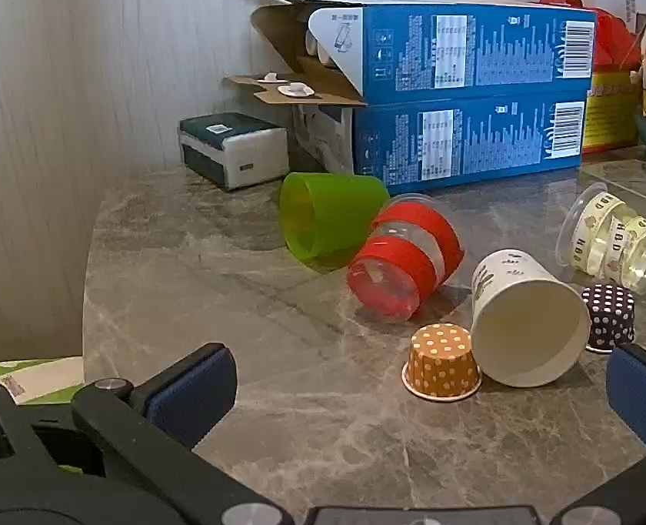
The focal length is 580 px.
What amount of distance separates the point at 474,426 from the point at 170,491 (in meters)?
0.26

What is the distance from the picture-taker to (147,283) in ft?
1.57

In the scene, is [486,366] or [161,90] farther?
[161,90]

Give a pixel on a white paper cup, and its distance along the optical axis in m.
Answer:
(528, 319), 0.310 m

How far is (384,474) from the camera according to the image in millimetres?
280

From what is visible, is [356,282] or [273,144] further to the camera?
[273,144]

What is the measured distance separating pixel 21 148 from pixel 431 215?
57.9 cm

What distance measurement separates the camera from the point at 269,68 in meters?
0.77

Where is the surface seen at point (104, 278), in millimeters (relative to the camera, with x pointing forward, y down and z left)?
(492, 16, 197)

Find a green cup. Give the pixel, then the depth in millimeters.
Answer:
(328,226), 466 millimeters

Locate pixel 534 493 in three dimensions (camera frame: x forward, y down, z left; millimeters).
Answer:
(254, 116, -100)

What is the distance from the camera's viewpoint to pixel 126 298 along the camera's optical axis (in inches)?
18.02

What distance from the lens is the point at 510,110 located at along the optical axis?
23.97 inches

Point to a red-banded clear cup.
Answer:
(405,261)

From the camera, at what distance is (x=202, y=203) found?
24.90 inches

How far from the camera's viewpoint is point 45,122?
2.262 ft

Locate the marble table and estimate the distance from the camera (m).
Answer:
(282, 411), 0.329 m

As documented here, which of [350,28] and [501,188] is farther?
[501,188]

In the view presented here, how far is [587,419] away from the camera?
0.29m

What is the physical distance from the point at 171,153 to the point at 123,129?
7.6cm

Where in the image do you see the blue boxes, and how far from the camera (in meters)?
[467,88], 0.579 meters

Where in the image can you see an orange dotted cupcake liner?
(441, 362)

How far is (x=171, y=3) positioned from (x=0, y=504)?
73.9 centimetres
